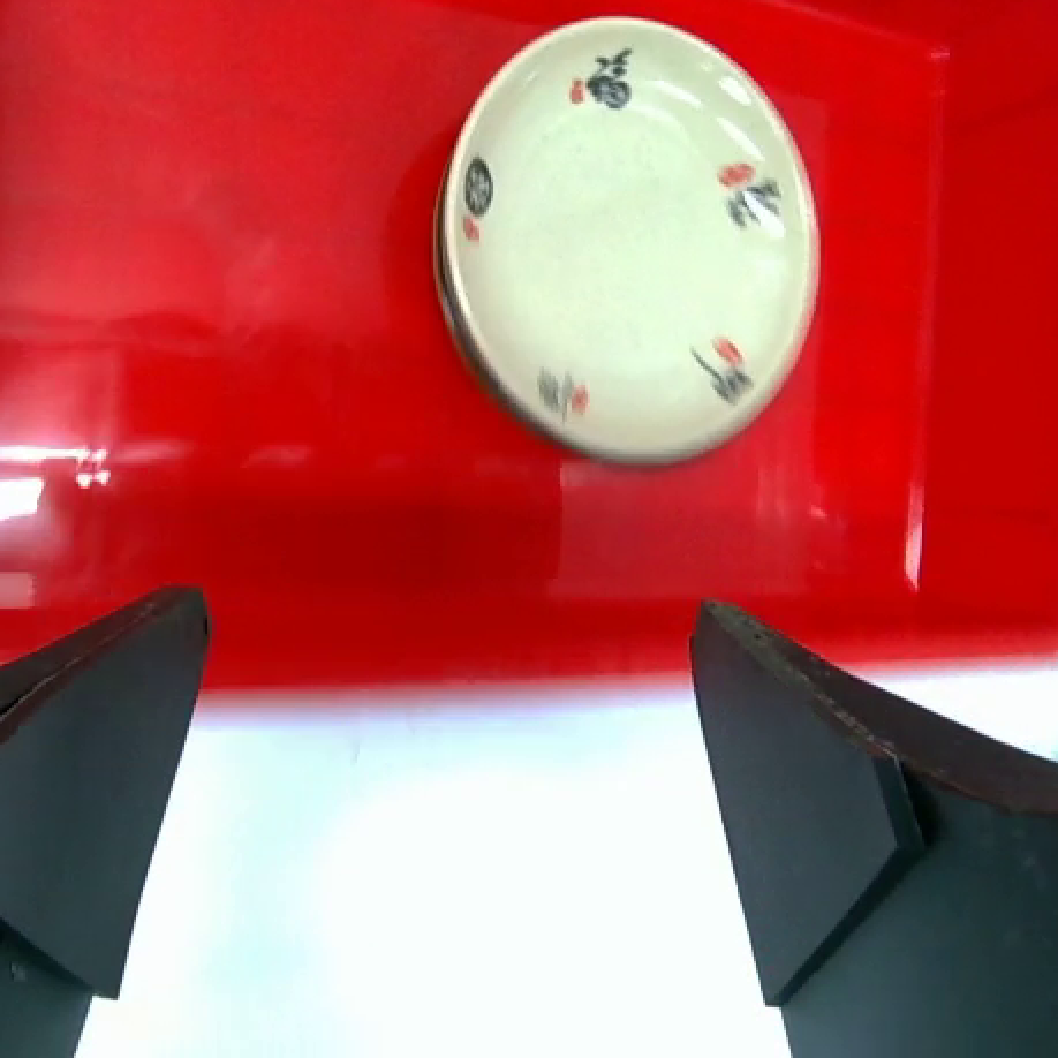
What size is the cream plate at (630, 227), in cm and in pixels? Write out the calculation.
Physical size ≈ 15.2 cm
Opposite edges: (628, 19), (628, 459)
Apparent size = 459 − 19 = 440 px
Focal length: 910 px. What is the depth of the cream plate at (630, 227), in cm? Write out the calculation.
Depth = focal length × physical size / apparent size = 910 × 15.2 / 440 = 31.4 cm
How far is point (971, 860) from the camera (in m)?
0.064
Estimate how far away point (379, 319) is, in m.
0.323
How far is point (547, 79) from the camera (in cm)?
30.5
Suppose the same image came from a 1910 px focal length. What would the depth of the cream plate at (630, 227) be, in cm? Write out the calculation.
Depth = focal length × physical size / apparent size = 1910 × 15.2 / 440 = 66.0 cm
